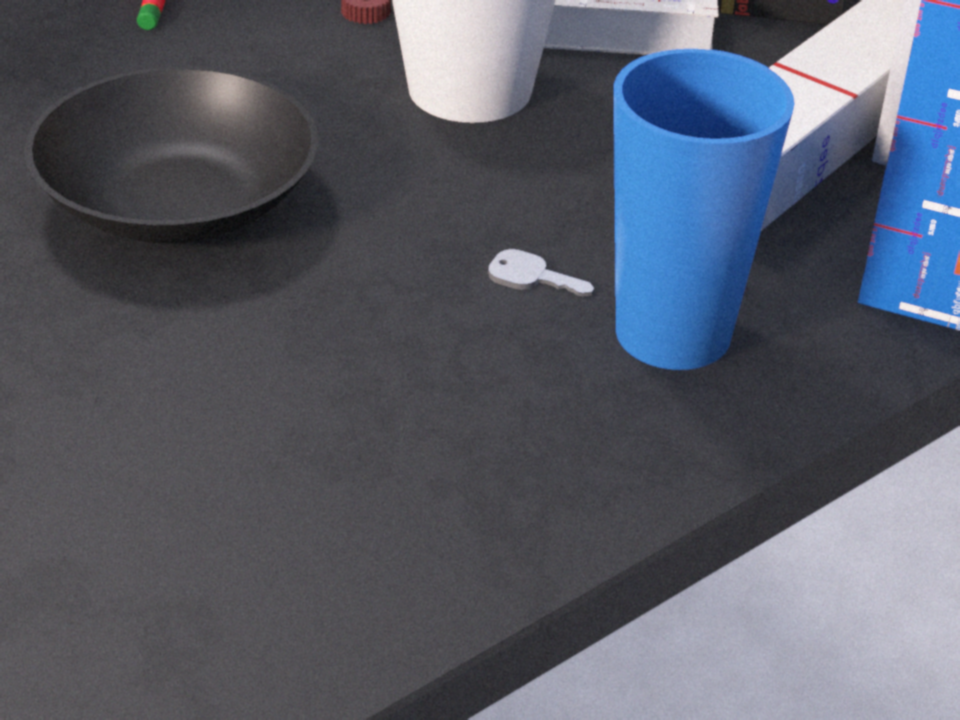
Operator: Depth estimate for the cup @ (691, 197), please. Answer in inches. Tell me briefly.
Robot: That's 26.4 inches.
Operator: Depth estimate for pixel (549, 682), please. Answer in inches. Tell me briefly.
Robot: That's 66.3 inches.
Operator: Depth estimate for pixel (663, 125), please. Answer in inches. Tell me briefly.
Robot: That's 28.2 inches.
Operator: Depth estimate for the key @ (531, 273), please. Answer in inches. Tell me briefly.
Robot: That's 30.4 inches.
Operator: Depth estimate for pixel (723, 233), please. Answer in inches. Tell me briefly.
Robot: That's 26.9 inches.
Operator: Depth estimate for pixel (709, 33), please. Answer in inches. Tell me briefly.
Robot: That's 36.0 inches.
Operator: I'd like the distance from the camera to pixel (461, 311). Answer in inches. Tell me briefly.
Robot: It's roughly 29.8 inches from the lens.
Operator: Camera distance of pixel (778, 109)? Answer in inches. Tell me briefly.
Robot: About 27.1 inches.
